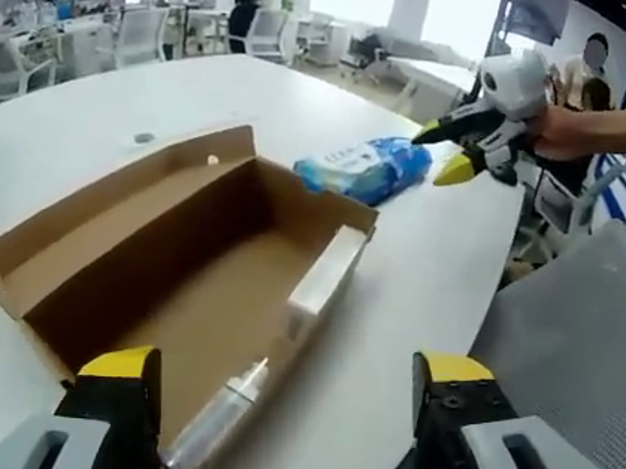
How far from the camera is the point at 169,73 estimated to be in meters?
0.82

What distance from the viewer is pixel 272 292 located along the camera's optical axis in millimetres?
318

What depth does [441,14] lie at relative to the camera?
11.937 feet

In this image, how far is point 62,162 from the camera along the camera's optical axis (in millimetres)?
399

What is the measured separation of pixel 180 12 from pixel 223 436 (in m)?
4.31

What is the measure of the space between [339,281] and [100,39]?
3.06 meters

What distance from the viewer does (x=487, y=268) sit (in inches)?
16.85

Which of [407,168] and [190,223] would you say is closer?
[190,223]

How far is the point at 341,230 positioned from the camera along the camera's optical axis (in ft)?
1.05

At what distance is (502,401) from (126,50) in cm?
278.4

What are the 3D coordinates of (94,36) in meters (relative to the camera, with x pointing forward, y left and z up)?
(1.891, 1.885, 1.758)

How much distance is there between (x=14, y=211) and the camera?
296 mm

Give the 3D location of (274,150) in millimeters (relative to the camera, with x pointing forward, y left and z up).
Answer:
(548, 68, 150)

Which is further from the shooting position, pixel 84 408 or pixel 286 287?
pixel 286 287

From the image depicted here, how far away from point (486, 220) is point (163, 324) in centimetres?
54.6

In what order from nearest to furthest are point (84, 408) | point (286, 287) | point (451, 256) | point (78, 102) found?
point (84, 408), point (286, 287), point (451, 256), point (78, 102)

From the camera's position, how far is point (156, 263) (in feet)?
0.85

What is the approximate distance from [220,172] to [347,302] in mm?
192

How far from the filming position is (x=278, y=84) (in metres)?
0.87

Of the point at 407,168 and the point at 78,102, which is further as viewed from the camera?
the point at 78,102

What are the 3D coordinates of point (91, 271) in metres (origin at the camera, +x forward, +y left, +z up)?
(0.192, 0.162, -0.029)

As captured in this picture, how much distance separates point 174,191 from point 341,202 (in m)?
0.17

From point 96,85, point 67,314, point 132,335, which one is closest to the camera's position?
point 67,314
